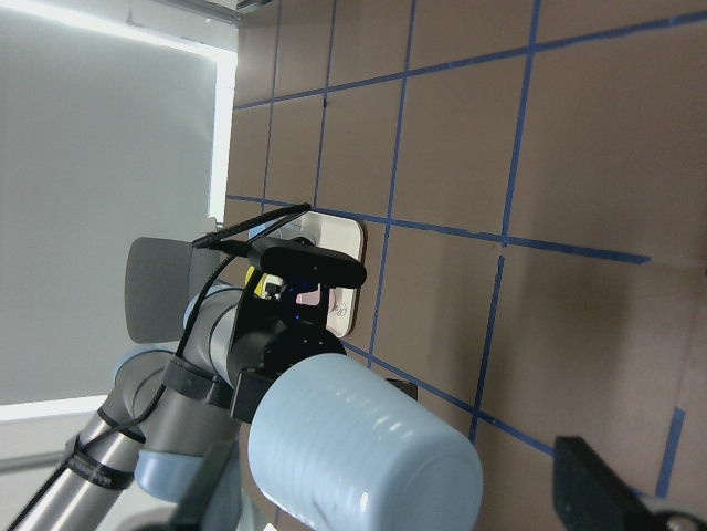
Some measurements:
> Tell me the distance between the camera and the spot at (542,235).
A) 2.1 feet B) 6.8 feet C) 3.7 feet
A
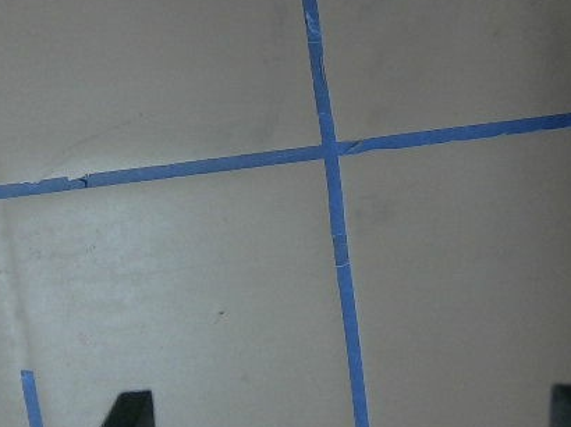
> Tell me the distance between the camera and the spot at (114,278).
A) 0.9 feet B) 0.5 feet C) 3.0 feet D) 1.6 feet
D
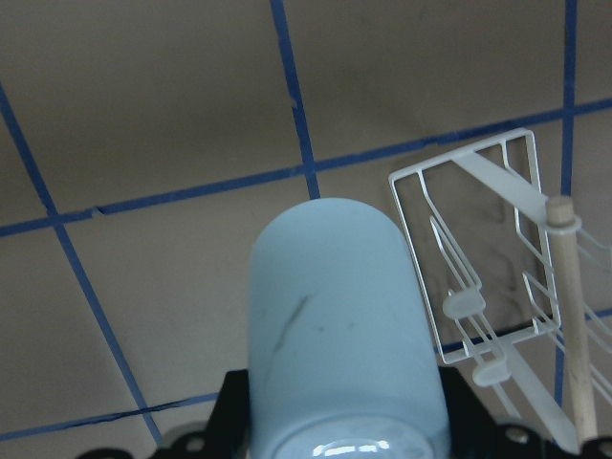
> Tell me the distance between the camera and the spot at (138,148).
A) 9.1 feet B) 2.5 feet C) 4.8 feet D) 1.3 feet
D
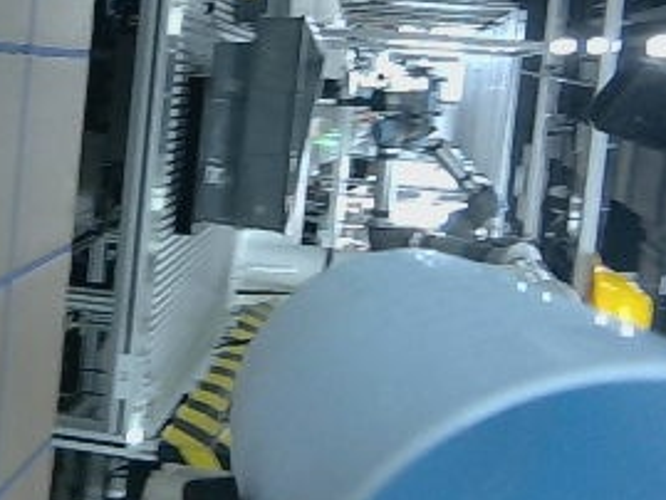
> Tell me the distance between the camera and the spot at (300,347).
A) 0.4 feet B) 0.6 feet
B
